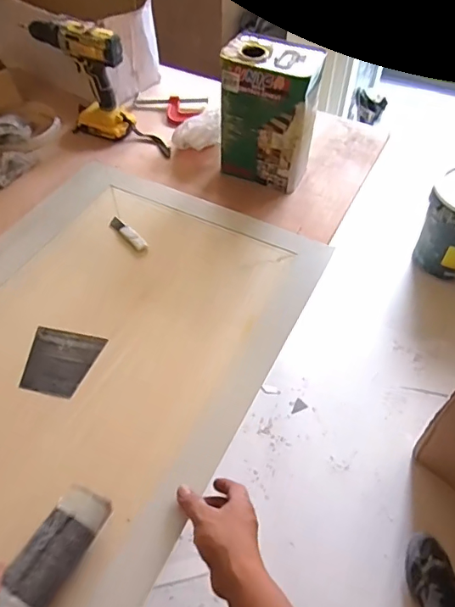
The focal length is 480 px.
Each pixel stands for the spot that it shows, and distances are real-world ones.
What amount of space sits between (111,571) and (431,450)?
40.17 inches

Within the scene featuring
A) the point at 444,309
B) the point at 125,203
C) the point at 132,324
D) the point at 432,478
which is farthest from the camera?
the point at 444,309

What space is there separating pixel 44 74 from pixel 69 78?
0.183 ft

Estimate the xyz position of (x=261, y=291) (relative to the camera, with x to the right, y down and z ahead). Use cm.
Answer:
(5.4, -1.9, 74.9)

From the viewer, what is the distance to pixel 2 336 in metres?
0.761

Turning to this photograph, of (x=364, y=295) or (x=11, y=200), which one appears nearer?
(x=11, y=200)

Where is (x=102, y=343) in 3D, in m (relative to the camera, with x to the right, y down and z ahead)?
(-0.179, 0.058, 0.688)

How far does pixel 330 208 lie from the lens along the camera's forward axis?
90.0 centimetres

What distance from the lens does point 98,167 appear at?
0.941m

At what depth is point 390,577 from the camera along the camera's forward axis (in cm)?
118.9

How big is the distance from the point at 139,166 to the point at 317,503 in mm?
997

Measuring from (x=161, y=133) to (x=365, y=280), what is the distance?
125.8cm

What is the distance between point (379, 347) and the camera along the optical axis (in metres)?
1.627

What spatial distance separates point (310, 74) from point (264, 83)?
7.5 cm

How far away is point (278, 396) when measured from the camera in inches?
58.77

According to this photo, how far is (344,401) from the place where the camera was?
1.506m

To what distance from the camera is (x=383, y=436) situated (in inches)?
56.47

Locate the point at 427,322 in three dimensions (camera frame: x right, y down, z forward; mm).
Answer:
(755, 72, 1811)

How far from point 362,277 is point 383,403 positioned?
2.240 feet

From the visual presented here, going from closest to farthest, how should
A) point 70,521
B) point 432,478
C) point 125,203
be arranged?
point 70,521 → point 125,203 → point 432,478

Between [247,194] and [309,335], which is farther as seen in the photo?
[309,335]

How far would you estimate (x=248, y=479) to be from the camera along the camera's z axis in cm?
134.4

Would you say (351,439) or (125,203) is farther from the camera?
(351,439)
